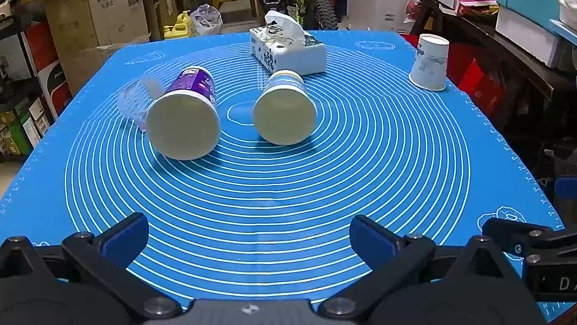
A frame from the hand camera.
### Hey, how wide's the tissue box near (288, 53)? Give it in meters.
0.08 meters

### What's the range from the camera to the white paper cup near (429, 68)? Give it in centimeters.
41 centimeters

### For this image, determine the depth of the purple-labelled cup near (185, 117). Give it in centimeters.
31 centimeters

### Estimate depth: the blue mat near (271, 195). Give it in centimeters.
29 centimeters

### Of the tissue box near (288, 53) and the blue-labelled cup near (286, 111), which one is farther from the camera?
The tissue box

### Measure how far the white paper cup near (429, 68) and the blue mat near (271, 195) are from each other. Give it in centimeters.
33 centimeters

